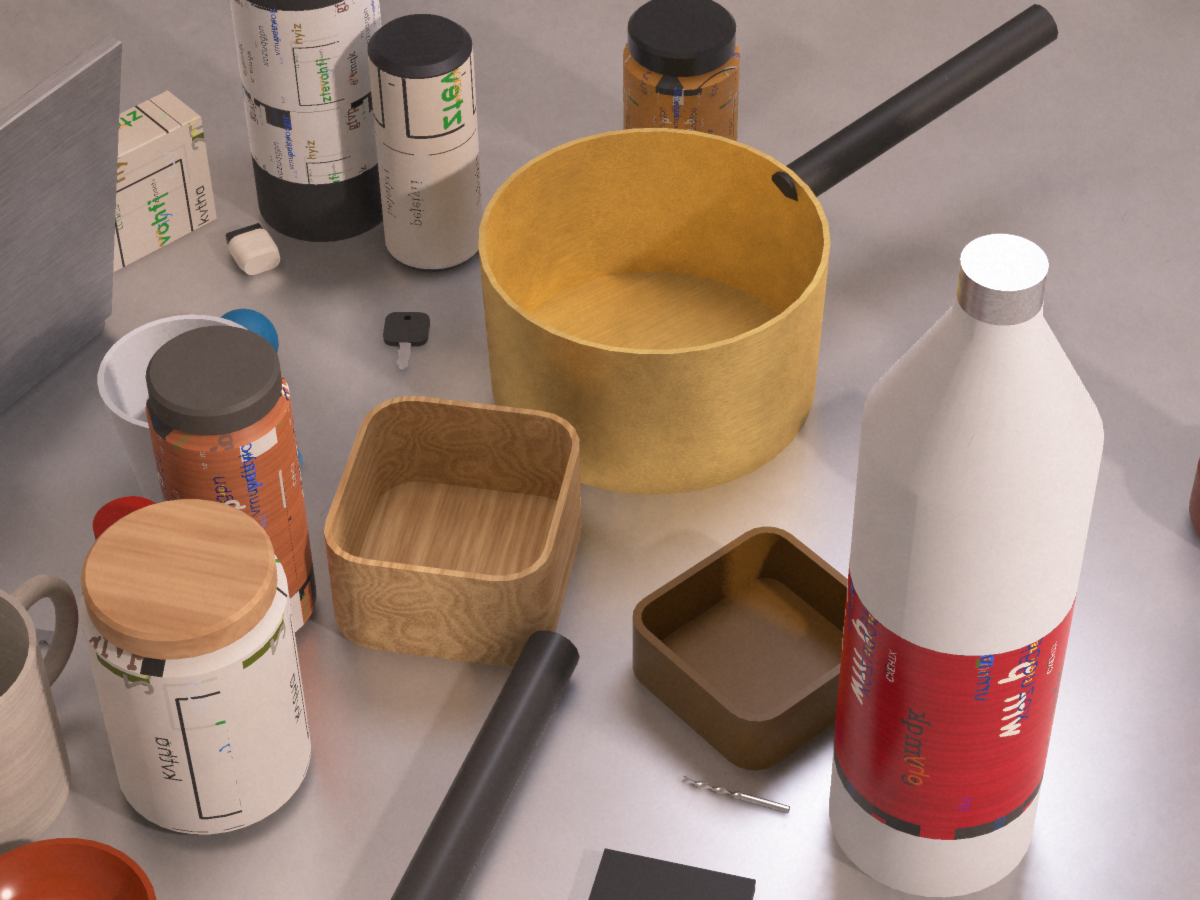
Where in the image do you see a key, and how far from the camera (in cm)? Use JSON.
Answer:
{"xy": [406, 333], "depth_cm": 129.8}

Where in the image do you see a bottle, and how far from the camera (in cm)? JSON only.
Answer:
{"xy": [962, 584], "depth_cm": 91.3}

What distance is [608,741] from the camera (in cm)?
110.9

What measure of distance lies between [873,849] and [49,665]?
1.217 ft

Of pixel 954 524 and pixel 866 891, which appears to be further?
pixel 866 891

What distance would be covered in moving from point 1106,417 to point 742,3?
399 millimetres

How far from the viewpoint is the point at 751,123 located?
1427 millimetres

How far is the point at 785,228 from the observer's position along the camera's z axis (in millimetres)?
1264

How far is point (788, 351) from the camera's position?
1.187 metres

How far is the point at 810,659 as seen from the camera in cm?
113.8

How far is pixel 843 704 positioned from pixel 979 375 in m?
0.195

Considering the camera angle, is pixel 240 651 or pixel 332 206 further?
pixel 332 206

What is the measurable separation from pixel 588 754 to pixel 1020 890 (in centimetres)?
19.6

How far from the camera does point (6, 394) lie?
4.121 feet

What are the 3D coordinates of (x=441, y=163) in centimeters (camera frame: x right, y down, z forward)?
(-8.1, -14.7, 128.3)

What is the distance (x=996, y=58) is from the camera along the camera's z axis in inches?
50.22

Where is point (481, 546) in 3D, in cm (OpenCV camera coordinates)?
(-5.6, 4.6, 119.0)

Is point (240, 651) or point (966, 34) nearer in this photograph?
point (240, 651)

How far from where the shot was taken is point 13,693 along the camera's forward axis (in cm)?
101.8
